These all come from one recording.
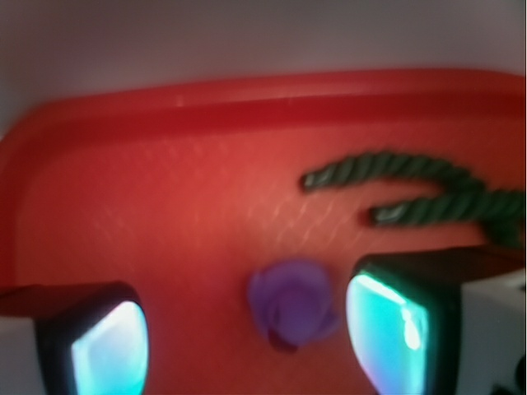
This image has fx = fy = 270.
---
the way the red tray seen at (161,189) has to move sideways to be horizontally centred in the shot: right.
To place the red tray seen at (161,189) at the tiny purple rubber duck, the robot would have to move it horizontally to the right in the image.
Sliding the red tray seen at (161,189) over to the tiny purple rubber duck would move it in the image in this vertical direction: down.
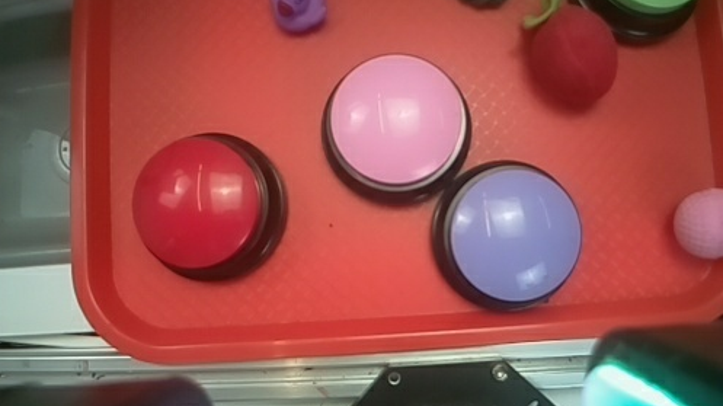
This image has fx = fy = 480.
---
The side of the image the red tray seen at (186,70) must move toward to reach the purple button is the right.
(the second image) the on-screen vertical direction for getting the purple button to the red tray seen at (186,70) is up
